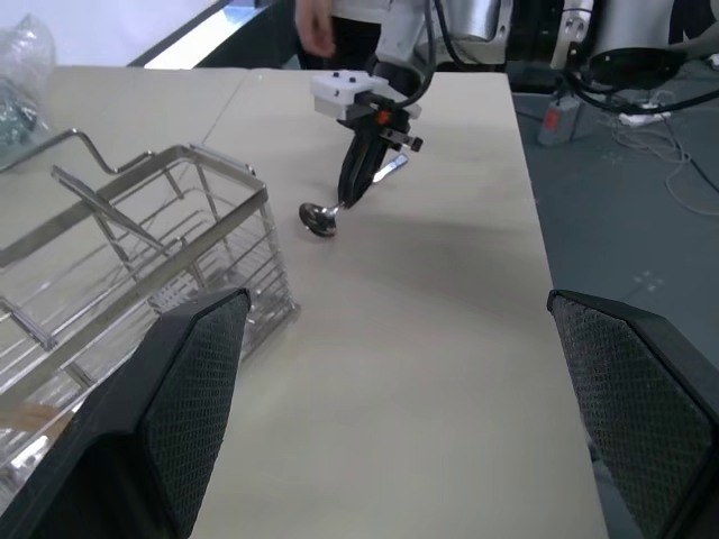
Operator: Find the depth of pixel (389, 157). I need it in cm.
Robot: About 49.5 cm.
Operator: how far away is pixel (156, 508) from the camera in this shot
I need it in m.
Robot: 0.063 m.
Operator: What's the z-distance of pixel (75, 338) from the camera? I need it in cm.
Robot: I'd say 19.3 cm.
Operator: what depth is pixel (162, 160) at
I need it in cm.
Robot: It's roughly 28.6 cm from the lens.
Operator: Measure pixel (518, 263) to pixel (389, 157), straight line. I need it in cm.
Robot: That's roughly 19.3 cm.
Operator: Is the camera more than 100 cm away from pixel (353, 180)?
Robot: no
